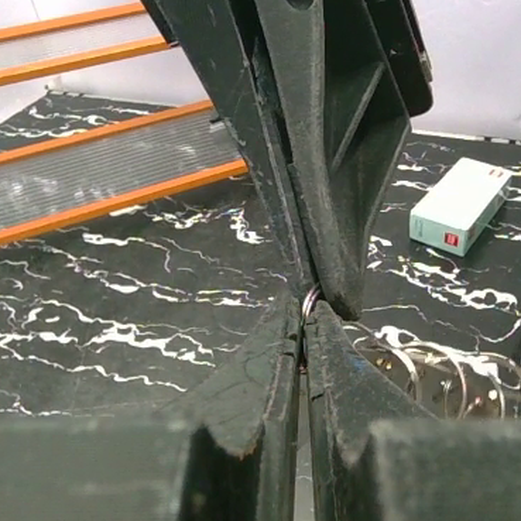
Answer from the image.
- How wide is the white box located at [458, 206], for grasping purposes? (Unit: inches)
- 2.4 in
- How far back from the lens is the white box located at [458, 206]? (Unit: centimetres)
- 55.9 cm
